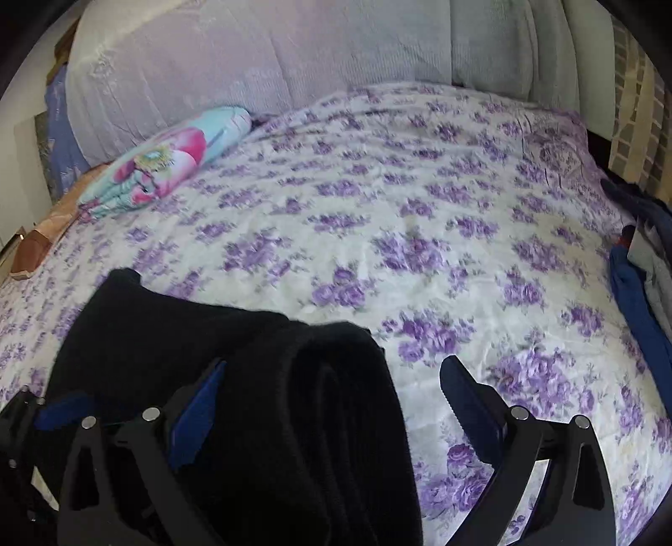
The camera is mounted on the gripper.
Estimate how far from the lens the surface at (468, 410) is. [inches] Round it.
Estimated at 3 inches.
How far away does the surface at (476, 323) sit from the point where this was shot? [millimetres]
Approximately 176 millimetres.
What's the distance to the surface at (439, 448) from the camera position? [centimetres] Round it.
Looks like 12 centimetres.
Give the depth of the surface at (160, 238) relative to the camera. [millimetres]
Around 312 millimetres.
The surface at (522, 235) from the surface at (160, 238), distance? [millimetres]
I get 491 millimetres.
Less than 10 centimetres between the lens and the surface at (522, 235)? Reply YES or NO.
NO
